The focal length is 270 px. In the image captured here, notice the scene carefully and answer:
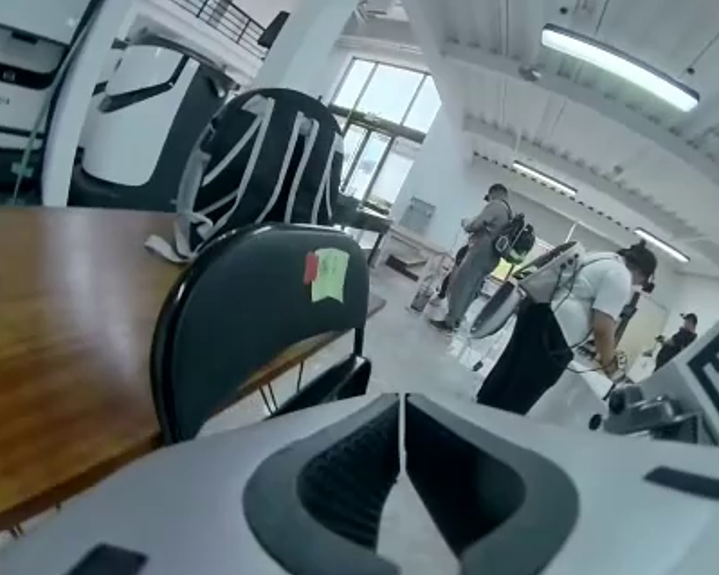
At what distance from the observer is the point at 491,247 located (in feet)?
7.940

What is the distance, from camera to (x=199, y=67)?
1.175m

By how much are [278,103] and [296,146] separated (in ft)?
0.307

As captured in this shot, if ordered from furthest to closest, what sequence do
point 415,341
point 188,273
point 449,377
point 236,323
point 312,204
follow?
point 415,341, point 449,377, point 312,204, point 236,323, point 188,273

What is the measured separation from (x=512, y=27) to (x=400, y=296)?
3.138 metres

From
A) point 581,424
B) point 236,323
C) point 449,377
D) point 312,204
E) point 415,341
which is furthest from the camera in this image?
point 415,341

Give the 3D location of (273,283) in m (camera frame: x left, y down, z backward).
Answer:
(0.102, -0.003, -0.319)

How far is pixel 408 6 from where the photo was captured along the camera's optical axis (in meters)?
1.586

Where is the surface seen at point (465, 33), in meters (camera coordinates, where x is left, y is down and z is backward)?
(-0.986, -2.539, -1.904)

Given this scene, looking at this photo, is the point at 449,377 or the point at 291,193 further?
the point at 449,377

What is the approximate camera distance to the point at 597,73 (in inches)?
54.89

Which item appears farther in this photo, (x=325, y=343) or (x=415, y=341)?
(x=415, y=341)

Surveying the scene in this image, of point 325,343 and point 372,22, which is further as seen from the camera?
point 372,22

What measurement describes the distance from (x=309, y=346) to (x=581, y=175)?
4.724m

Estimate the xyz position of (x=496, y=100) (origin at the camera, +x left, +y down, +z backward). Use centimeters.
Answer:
(-176.8, -249.3, -281.9)

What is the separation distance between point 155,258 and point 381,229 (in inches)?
84.63

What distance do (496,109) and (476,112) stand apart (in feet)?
1.579

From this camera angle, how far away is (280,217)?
22.68 inches

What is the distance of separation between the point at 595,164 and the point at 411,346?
3.744 m

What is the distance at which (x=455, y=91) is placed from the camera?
2.976 metres

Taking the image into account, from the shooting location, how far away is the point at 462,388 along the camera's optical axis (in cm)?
194.5

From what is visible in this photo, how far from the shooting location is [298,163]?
534 mm

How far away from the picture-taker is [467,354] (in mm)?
2554
